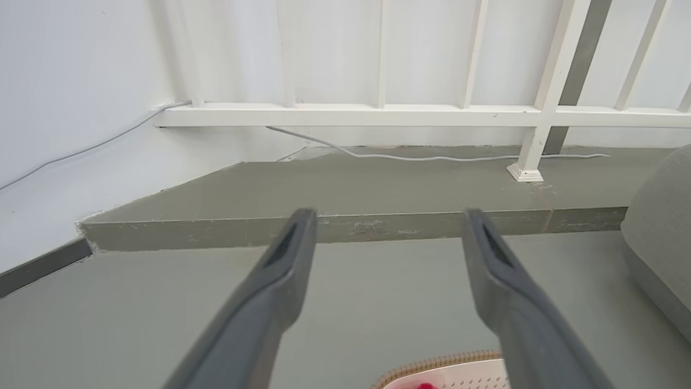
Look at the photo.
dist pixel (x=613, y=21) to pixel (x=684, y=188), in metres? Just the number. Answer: 0.585
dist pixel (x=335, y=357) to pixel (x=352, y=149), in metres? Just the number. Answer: 0.612
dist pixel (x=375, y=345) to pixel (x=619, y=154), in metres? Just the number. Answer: 0.964
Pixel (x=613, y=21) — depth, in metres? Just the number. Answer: 0.880
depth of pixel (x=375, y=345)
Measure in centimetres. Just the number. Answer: 60.4
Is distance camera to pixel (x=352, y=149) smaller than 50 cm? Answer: No
